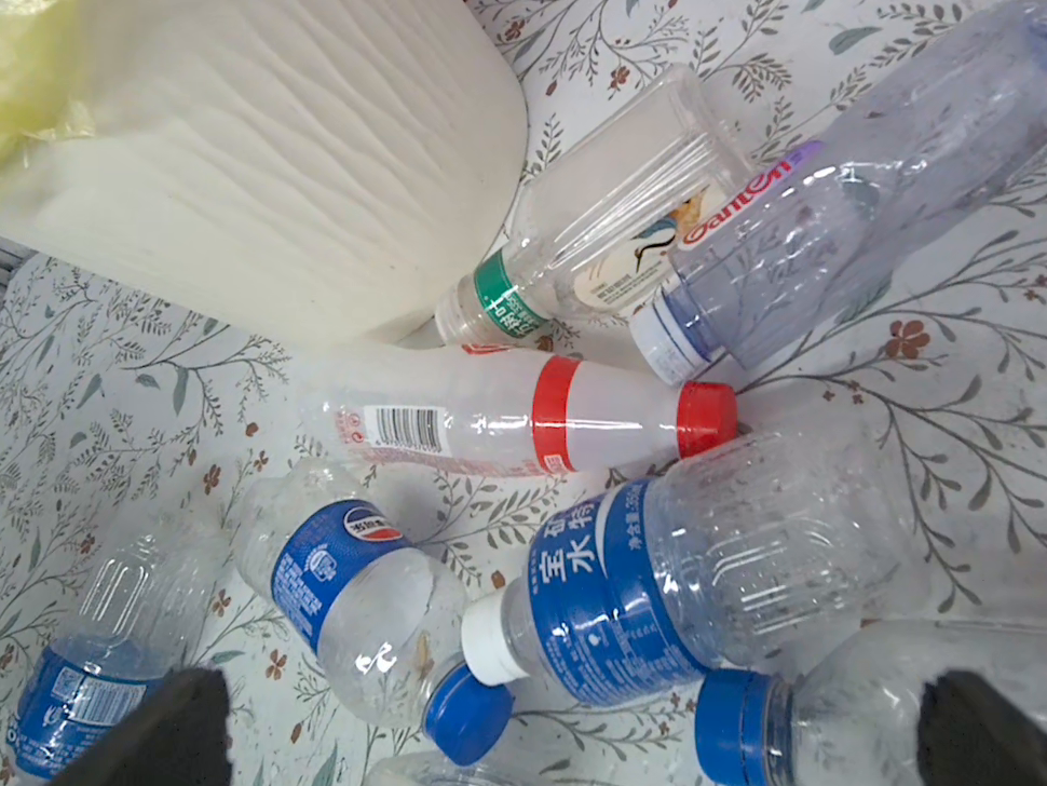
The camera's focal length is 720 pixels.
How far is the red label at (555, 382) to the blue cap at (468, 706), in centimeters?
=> My estimate is 11.7 cm.
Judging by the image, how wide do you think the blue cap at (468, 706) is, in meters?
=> About 0.031 m across.
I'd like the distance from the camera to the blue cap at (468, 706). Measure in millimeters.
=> Roughly 269 mm.
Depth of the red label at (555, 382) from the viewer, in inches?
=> I'd estimate 11.6 in.
